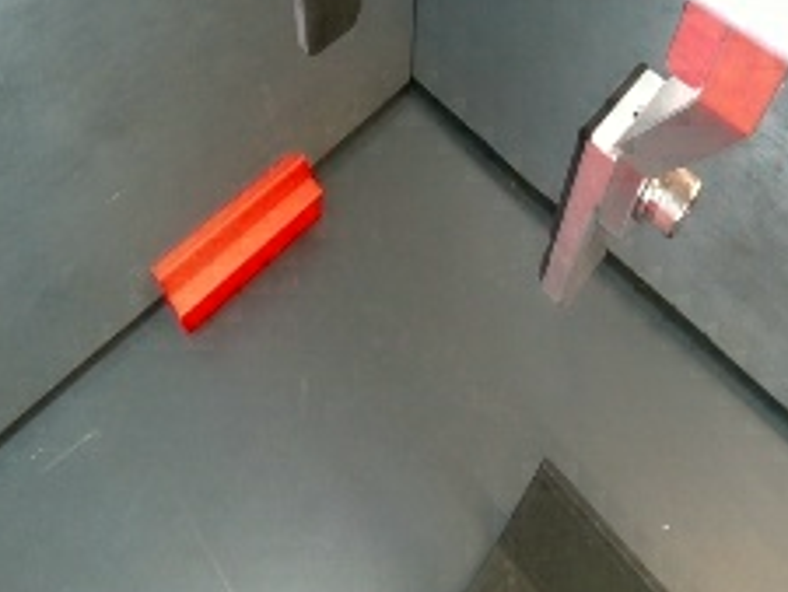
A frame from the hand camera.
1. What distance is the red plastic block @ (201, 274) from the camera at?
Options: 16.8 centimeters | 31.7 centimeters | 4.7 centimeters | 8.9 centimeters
31.7 centimeters
